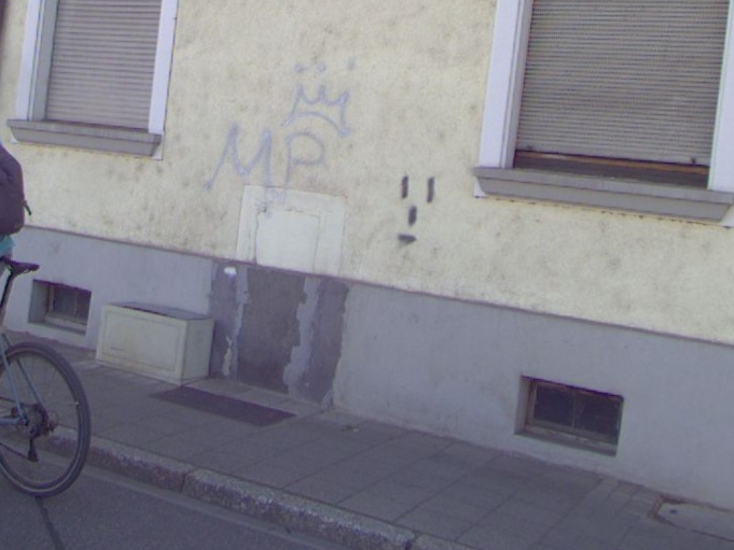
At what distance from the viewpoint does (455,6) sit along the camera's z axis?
23.1 feet

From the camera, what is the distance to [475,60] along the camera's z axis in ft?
22.9

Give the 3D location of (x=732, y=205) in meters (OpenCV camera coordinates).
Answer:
(2.02, -0.39, 6.29)

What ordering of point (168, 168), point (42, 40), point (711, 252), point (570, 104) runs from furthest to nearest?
point (42, 40)
point (168, 168)
point (570, 104)
point (711, 252)

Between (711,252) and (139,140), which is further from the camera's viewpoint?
(139,140)

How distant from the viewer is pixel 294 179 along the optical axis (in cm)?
752

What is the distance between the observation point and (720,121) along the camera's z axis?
21.1 ft

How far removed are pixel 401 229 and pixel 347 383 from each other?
1059 millimetres

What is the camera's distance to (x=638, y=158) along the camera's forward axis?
676cm

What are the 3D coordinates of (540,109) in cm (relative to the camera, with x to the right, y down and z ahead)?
(109, -103, 696)

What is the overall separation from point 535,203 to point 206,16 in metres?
2.80

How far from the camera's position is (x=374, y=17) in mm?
7239

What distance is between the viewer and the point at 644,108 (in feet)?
22.1

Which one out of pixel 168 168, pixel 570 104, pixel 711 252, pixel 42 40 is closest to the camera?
pixel 711 252

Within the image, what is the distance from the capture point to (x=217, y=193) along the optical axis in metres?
7.78

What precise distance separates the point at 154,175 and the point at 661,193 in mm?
3660

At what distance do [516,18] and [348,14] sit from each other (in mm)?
1182

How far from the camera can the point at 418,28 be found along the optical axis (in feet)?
23.3

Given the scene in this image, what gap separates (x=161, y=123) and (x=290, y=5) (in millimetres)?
1340

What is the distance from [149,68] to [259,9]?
45.0 inches

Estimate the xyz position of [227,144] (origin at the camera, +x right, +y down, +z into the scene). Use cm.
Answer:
(-102, -92, 771)

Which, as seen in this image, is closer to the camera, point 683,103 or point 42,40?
point 683,103
